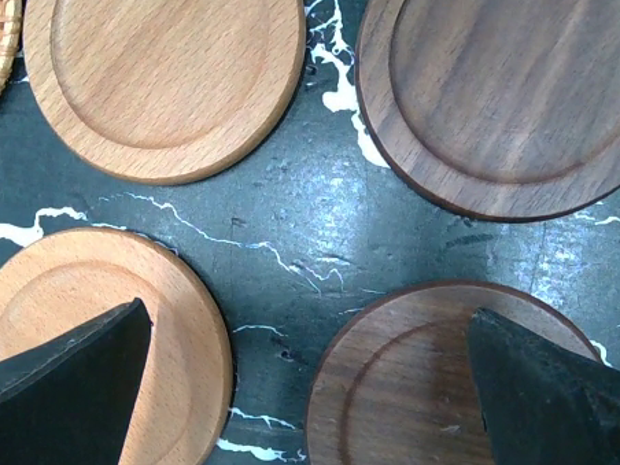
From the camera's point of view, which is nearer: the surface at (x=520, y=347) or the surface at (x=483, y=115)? surface at (x=520, y=347)
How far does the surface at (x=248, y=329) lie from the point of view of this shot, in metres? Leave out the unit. 0.167
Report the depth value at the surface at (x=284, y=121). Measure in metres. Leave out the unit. 0.165
